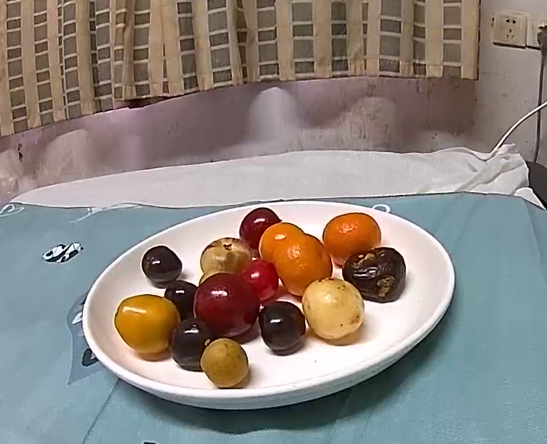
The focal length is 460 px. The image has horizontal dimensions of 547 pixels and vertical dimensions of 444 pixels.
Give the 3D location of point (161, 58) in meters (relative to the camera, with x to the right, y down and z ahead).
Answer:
(-0.265, -0.379, 0.980)

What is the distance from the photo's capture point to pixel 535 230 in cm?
33.9

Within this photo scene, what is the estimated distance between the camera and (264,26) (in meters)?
1.039

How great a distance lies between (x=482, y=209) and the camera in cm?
38.9

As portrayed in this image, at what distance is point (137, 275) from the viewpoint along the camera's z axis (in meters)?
0.361

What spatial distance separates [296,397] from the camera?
0.204 m

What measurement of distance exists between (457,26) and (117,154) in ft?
3.058

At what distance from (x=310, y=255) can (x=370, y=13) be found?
2.496ft

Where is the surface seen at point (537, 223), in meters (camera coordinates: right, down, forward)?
(0.230, -0.007, 0.354)

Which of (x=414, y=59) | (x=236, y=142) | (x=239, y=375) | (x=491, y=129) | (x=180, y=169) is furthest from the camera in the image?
(x=236, y=142)

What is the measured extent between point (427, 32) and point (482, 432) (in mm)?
934

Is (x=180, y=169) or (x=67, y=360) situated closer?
(x=67, y=360)

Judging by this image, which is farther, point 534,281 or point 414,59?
point 414,59

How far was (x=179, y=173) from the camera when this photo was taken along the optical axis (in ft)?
2.284

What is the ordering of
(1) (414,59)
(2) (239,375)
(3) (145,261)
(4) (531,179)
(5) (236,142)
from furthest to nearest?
(5) (236,142)
(1) (414,59)
(4) (531,179)
(3) (145,261)
(2) (239,375)

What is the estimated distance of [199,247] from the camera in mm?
401

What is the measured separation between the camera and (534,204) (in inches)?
15.73

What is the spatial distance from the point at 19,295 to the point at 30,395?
16.6 cm

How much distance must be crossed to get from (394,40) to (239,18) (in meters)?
0.363

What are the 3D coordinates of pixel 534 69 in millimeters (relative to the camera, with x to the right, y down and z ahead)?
(624, -423, 973)

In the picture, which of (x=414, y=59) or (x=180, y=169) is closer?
(x=180, y=169)

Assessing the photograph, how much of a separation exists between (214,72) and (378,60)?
0.363 meters

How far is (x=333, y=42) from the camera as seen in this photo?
38.87 inches
